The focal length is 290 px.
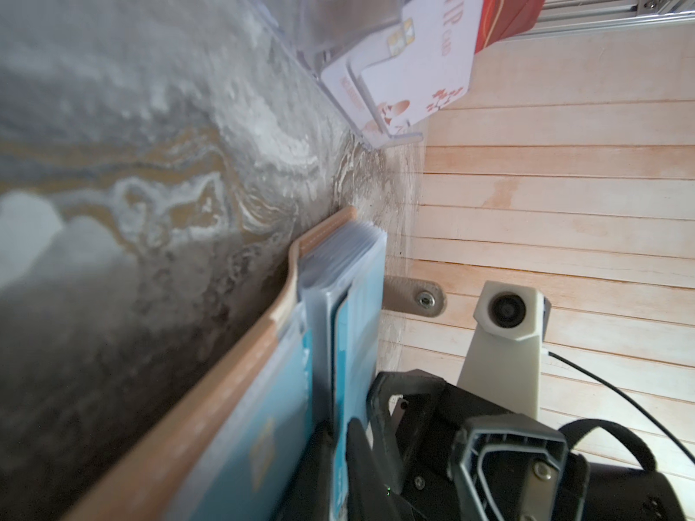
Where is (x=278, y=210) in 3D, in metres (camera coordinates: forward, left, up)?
(0.087, 0.021, 0.014)

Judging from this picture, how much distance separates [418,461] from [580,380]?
2.168 feet

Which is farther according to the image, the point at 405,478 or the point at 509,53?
the point at 509,53

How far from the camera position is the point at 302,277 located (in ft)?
0.269

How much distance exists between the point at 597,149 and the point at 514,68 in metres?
0.221

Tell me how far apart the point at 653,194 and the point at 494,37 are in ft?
2.184

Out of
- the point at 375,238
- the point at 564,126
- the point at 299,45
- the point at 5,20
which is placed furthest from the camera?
the point at 564,126

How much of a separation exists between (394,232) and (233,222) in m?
0.257

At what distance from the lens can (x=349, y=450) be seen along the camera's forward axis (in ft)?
0.255

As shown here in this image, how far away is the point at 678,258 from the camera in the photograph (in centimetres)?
57.4

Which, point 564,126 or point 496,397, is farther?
point 564,126

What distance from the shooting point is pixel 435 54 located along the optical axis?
116 mm

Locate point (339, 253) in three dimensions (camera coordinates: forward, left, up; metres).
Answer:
(0.098, 0.003, 0.002)

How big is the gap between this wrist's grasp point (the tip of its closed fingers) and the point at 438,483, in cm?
10.7

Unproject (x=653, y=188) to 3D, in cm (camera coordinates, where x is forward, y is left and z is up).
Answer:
(57.4, -57.5, 12.6)

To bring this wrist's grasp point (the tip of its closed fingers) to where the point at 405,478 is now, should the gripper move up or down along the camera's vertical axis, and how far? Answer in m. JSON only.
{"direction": "down", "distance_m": 0.064}

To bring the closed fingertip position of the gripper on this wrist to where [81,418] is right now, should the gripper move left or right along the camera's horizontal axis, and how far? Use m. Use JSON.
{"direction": "left", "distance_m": 0.035}

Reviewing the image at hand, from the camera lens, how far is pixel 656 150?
22.32 inches

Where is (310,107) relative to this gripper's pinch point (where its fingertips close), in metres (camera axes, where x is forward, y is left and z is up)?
(0.008, 0.009, 0.102)

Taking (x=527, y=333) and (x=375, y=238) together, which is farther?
(x=527, y=333)

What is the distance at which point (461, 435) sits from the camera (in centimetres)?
10.8

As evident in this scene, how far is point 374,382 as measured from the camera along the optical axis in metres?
0.143

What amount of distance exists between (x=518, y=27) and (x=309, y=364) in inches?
6.78

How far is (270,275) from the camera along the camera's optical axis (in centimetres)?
8.7

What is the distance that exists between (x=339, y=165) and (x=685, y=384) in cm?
84.6

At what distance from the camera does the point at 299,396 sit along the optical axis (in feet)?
0.246

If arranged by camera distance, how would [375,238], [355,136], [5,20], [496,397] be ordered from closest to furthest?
[5,20], [375,238], [355,136], [496,397]
